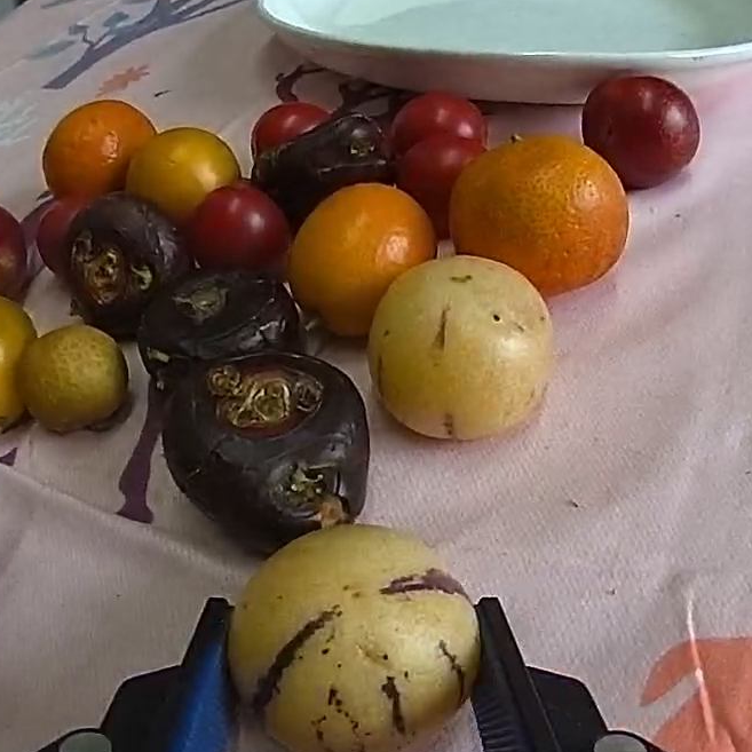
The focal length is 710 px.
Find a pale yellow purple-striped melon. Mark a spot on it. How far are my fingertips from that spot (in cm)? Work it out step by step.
Where the fingertips would meet: at (362, 635), depth ≈ 12.9 cm
Pale yellow purple-striped melon: at (355, 648), depth ≈ 9.6 cm
Forward = object depth - fingertip depth = 9.6 - 12.9 = -3.3 cm
Right of the fingertips ≈ -0.1 cm
Down from the fingertips ≈ -0.8 cm
Total distance = √(forward² + right² + down²) = √((-3.3)² + (-0.1)² + (-0.8)²) = 3.4 cm
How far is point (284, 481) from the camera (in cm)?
13.3
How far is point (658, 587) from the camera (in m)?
0.13
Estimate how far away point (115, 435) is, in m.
0.18
